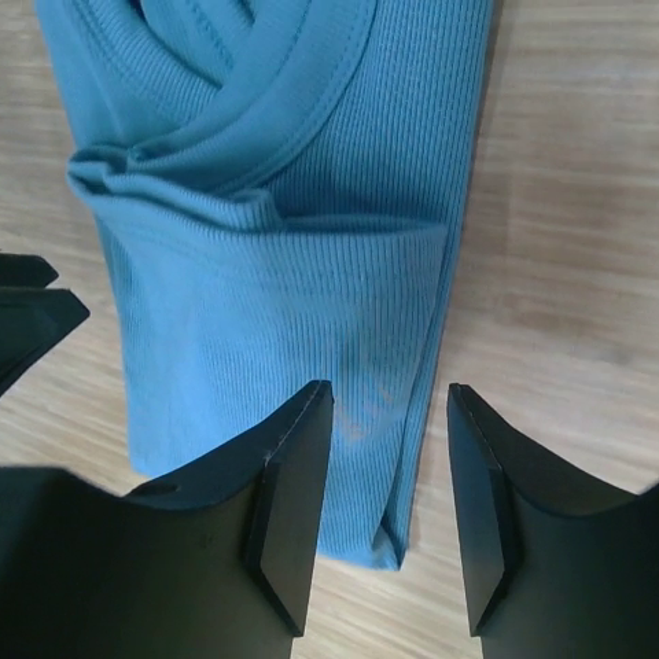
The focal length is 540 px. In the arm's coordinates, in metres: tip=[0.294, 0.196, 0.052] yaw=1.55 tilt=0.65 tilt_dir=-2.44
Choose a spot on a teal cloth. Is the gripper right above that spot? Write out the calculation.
Teal cloth: pixel (271, 164)
Going straight down, the gripper lands at: (419, 361)
Offset right in the image ≈ -0.049 m
Offset up in the image ≈ 0.057 m
Image right, in the arm's axes = (cos(yaw), sin(yaw)) = (cos(1.55), sin(1.55)) = (0.021, 1.000)
Image up, in the arm's axes = (-sin(yaw), cos(yaw)) = (-1.000, 0.021)
Move = offset right × image right + offset up × image up = -0.049 × (0.021, 1.000) + 0.057 × (-1.000, 0.021) = (-0.058, -0.048) m
Goal = tip + move = (0.294, 0.196) + (-0.058, -0.048) = (0.236, 0.148) m
Length of the move = √((-0.058)² + (-0.048)²) = 0.075 m
Lined up (within 0.02 m)? 0.075 ≥ 0.02, so no
